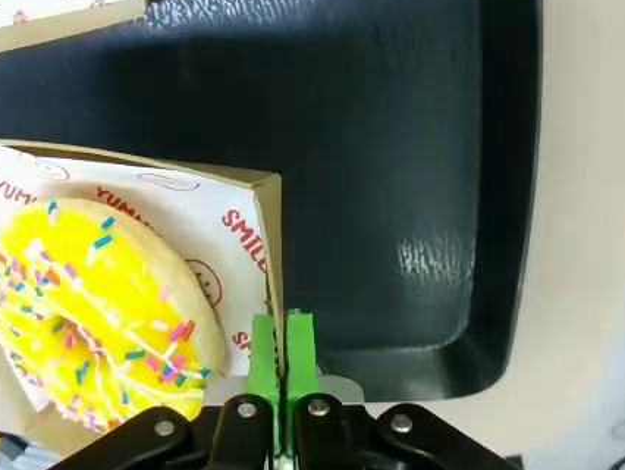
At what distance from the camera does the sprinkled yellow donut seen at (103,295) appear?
Roughly 5.8 in.
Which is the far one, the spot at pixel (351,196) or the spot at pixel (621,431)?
The spot at pixel (621,431).
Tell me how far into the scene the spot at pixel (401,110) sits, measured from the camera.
Roughly 8.8 in.
